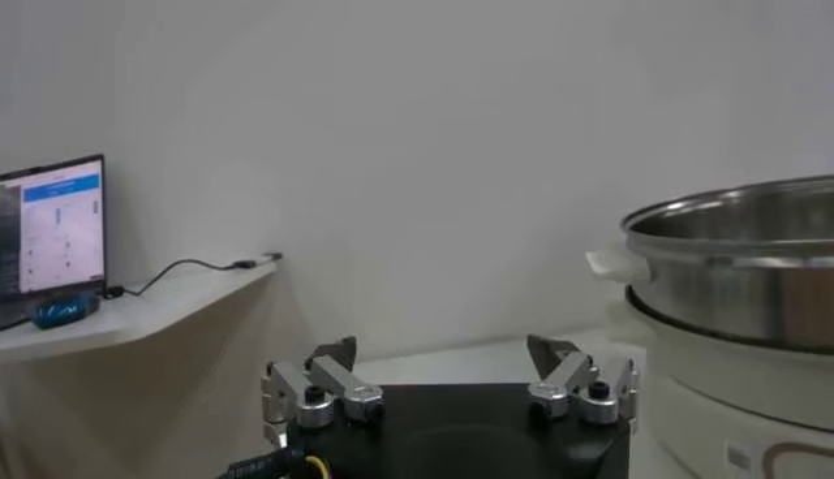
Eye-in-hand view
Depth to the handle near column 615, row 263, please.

Around 15.0 inches.

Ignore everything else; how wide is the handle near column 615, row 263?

Around 1.9 inches.

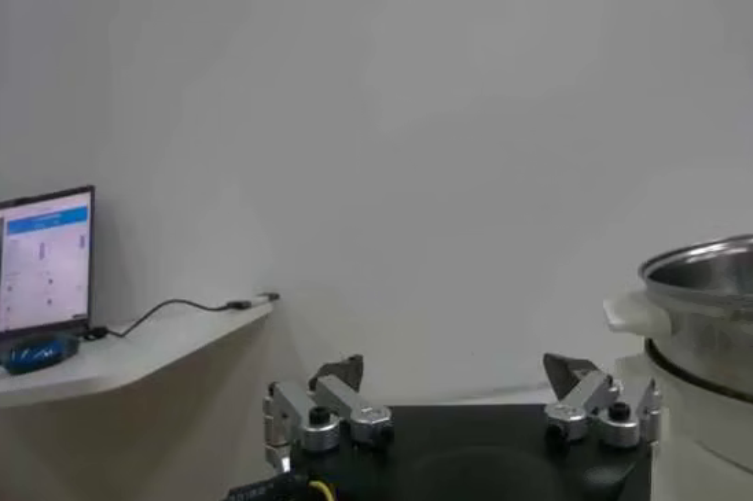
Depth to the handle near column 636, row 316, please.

Around 14.5 inches.

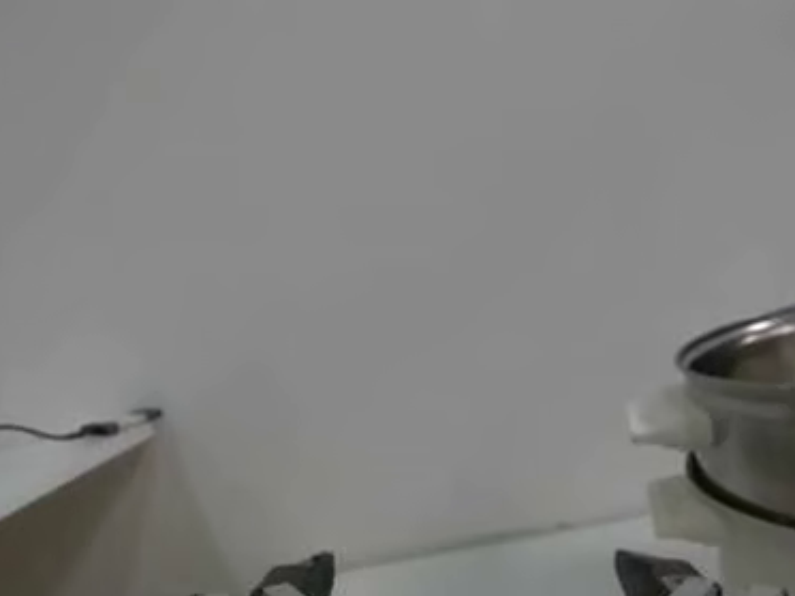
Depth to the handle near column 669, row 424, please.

Around 16.0 inches.

